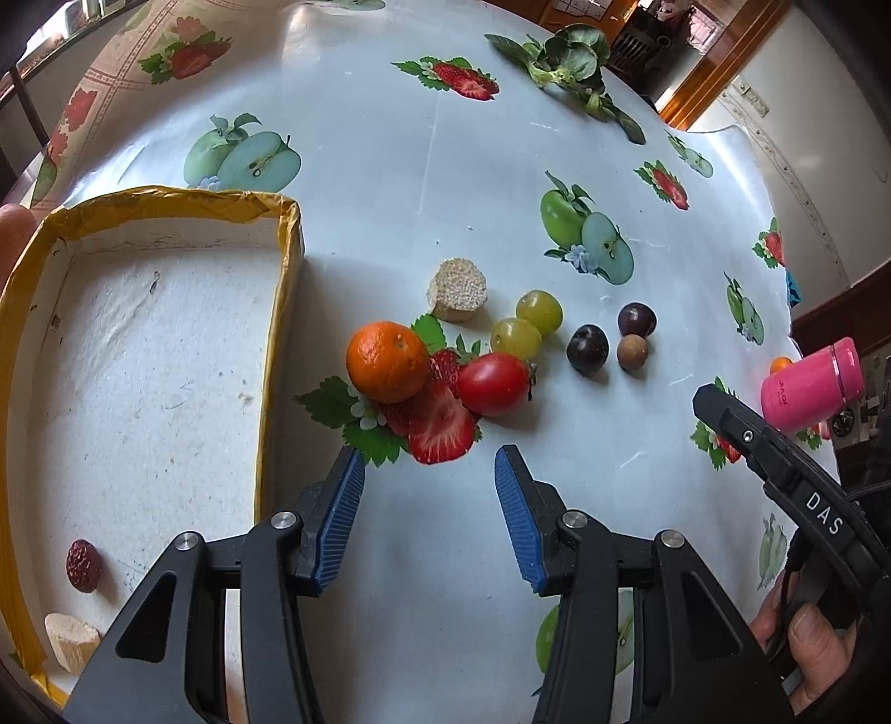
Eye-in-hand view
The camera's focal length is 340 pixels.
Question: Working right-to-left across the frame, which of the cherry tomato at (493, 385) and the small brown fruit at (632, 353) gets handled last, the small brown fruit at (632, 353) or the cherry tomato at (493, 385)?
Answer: the cherry tomato

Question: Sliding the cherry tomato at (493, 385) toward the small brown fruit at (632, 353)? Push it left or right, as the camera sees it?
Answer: right

